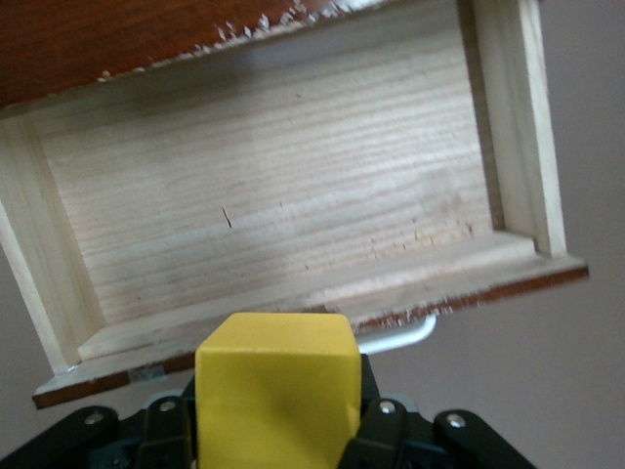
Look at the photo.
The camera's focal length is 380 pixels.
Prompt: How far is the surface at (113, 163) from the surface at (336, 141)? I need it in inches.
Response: 6.1 inches

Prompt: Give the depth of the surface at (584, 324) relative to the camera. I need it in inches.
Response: 15.9 inches

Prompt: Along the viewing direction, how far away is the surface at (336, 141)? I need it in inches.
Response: 10.2 inches

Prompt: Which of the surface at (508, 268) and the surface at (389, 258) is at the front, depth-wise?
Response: the surface at (508, 268)

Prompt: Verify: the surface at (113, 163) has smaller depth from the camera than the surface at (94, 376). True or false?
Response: false

